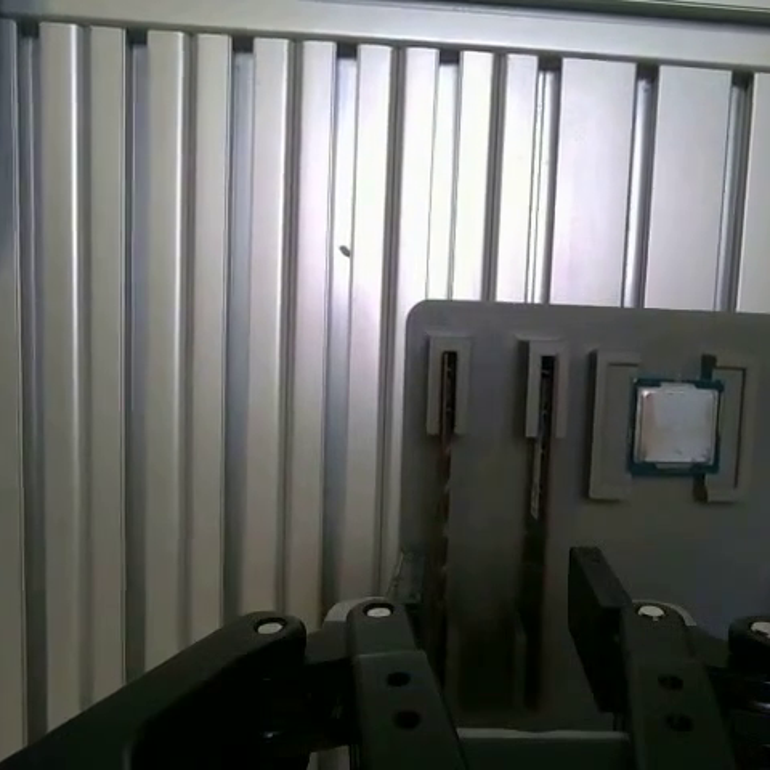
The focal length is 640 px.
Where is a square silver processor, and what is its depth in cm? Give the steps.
Pixel: (674, 416)
Edge pixels: (673, 466), (678, 382)
Size in the image = √((678 - 673)² + (466 - 382)²) = 84 px
Real size ≈ 3.2 cm
Depth = focal length × real size / size in the image = 640 × 3.2 / 84 = 24.4 cm
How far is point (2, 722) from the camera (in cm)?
26.0
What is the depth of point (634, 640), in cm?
9.9
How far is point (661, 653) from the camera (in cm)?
9.5
